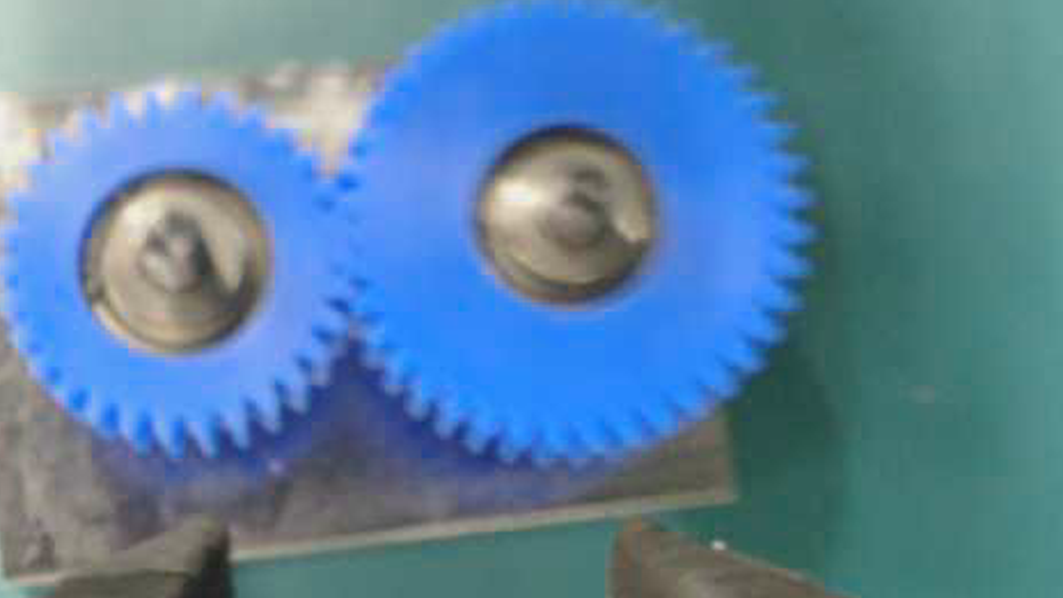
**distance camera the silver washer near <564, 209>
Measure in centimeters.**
Approximately 27.6 centimeters.

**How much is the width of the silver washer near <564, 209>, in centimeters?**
Approximately 3.2 centimeters.

